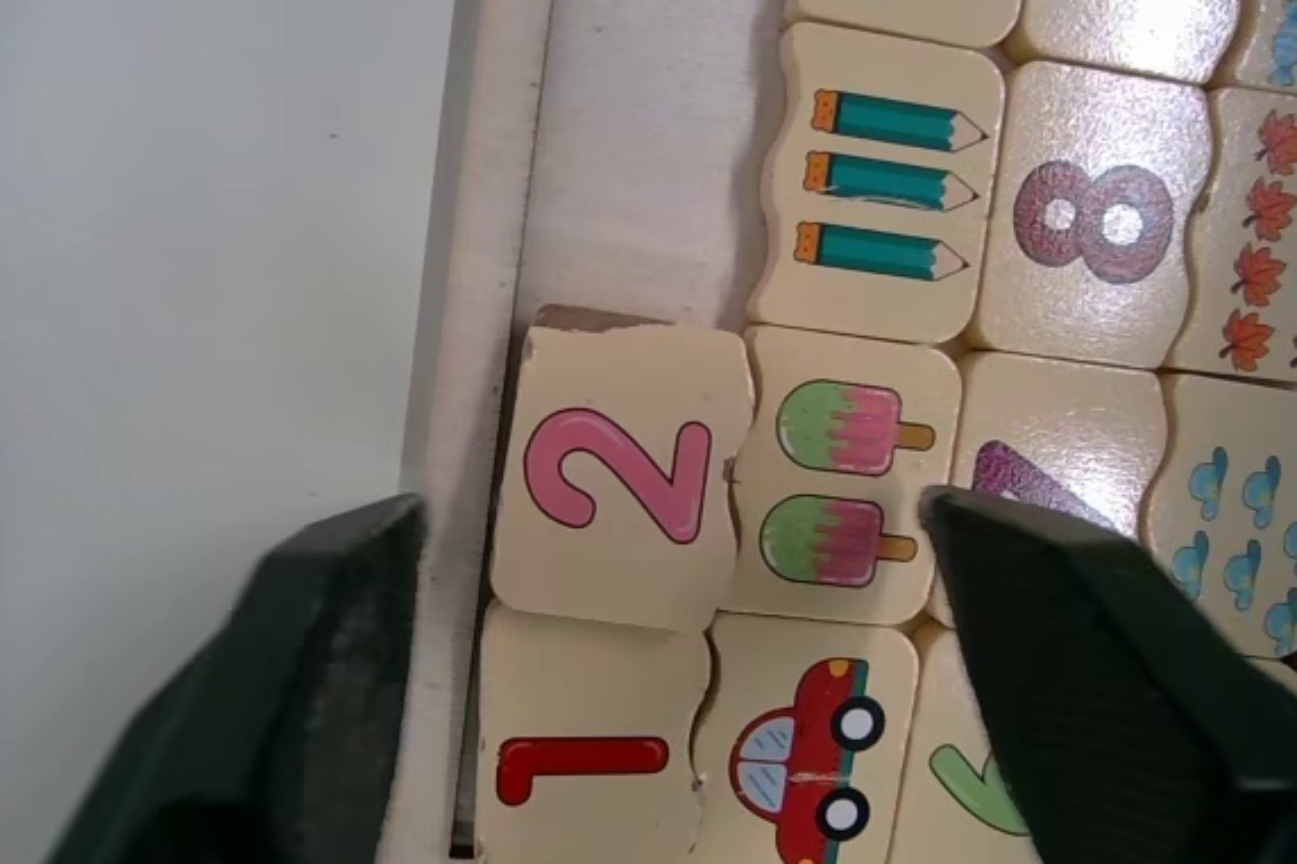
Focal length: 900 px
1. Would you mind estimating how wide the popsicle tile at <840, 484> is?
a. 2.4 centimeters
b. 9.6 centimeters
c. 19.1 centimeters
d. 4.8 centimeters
a.
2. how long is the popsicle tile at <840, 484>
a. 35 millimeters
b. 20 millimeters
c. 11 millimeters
a.
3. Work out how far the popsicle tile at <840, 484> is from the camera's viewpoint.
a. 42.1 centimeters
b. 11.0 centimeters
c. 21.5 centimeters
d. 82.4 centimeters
b.
